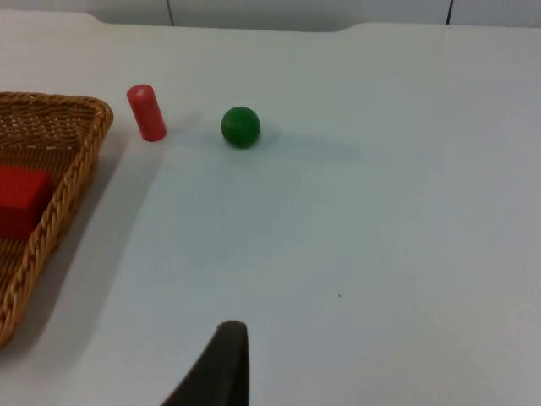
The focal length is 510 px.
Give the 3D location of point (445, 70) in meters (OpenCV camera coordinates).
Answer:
(0.221, -0.185, 0.651)

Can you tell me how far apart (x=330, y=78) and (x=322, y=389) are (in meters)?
0.407

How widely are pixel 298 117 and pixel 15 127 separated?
0.318 meters

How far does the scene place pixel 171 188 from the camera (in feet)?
1.796

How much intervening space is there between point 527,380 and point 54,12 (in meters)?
0.815

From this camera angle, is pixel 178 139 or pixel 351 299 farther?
pixel 178 139

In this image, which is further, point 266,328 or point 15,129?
point 15,129

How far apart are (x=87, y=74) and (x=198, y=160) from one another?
24.3 cm

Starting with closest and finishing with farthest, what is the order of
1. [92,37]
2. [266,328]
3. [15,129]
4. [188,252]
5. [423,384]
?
[423,384] < [266,328] < [188,252] < [15,129] < [92,37]

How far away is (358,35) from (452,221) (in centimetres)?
34.2

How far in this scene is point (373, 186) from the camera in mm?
530

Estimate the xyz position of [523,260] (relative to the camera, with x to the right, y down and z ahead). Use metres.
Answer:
(0.224, 0.038, 0.460)

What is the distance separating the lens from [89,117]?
0.556m

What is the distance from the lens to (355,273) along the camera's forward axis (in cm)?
46.2

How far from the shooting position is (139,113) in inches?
22.39

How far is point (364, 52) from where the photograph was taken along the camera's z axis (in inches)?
27.21

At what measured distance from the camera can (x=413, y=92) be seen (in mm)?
627

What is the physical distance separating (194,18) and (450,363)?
621mm

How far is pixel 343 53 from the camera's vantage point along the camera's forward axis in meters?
0.691

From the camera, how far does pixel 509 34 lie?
2.281 ft

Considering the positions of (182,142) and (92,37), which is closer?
(182,142)

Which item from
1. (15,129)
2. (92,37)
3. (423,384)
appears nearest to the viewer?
(423,384)

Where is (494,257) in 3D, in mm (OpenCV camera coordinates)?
(201, 35, 464)
